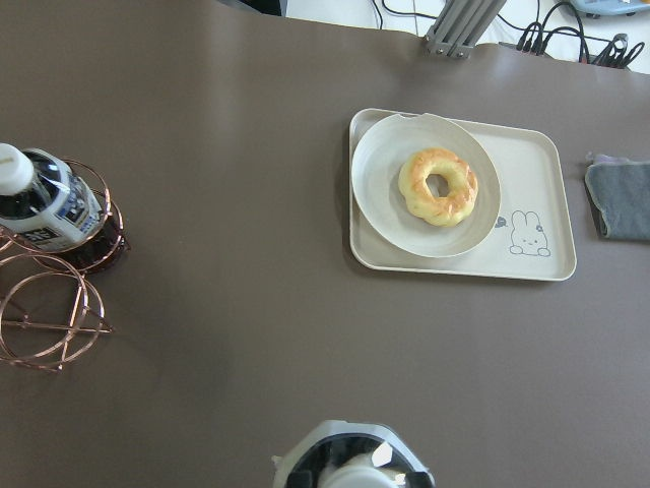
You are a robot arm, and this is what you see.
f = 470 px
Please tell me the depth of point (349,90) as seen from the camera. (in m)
That's 0.635 metres.
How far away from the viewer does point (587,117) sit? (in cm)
Approximately 72.0 centimetres.
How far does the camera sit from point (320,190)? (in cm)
Maybe 57.9 centimetres.
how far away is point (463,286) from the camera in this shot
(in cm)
That's 58.1 centimetres.
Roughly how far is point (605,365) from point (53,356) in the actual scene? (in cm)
Roughly 63.1 centimetres.
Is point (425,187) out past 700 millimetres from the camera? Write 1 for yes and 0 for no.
0
